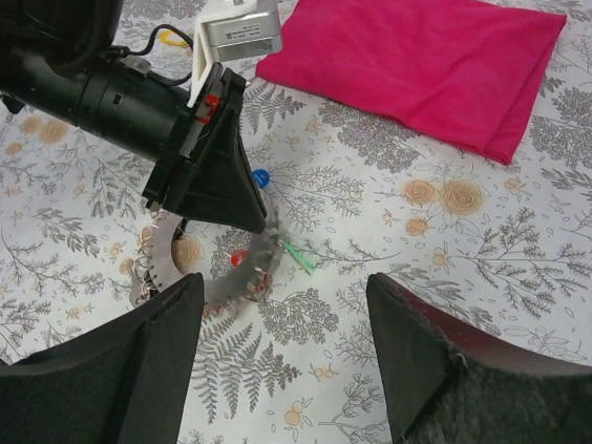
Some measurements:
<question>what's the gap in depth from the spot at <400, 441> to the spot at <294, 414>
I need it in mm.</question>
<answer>The difference in camera distance, the spot at <294, 414> minus the spot at <400, 441>, is 235 millimeters.</answer>
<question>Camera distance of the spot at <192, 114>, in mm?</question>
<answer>From the look of it, the spot at <192, 114> is 252 millimeters from the camera.</answer>
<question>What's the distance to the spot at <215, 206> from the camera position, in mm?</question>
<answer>The spot at <215, 206> sits 320 millimeters from the camera.</answer>
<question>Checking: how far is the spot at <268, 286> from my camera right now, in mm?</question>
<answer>Along the camera's viewing axis, the spot at <268, 286> is 395 millimeters out.</answer>
